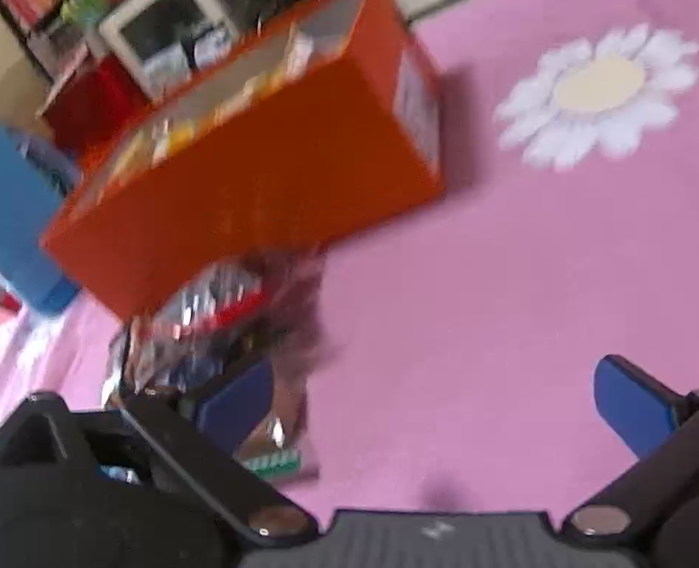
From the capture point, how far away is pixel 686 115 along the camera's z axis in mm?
225

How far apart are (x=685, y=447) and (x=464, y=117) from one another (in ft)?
0.989

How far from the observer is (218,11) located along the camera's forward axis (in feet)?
5.282

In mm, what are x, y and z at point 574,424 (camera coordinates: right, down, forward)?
(74, 49, 171)

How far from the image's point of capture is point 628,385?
0.362 feet

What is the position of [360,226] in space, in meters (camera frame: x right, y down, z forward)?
(0.006, -0.033, 0.311)

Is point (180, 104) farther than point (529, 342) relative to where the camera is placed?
Yes

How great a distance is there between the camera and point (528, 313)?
211mm

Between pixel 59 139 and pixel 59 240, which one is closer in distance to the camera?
pixel 59 240

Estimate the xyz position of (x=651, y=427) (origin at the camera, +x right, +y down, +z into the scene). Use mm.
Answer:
(61, 32, 99)

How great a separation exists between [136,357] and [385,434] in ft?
0.594

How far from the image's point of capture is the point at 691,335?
16.2cm

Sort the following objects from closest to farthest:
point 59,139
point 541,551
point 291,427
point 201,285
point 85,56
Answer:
point 541,551 < point 291,427 < point 201,285 < point 85,56 < point 59,139

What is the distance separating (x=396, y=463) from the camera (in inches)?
7.99

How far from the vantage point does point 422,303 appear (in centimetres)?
25.1

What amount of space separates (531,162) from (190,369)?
0.202 meters

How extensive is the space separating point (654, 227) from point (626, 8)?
0.224m

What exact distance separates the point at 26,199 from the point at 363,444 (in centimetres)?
49.2

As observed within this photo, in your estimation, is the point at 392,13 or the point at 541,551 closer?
the point at 541,551

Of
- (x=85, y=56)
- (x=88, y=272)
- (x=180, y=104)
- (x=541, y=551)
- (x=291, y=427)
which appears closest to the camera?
(x=541, y=551)

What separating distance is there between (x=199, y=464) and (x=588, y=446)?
0.135 metres

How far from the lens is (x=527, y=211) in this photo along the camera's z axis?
250mm

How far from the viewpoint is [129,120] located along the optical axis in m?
1.821
